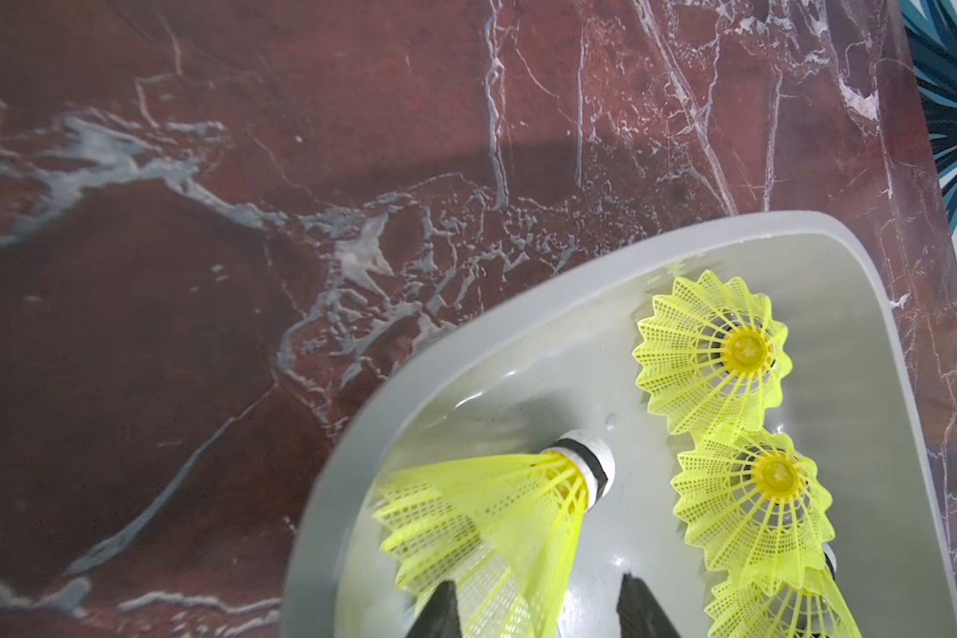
Getting the TCP in line with the neon yellow-green plastic shuttlecock near (713, 357) takes 3 in to the right and 0 in up.
The approach-axis offset between the TCP and the neon yellow-green plastic shuttlecock near (713, 357) is 4 in.
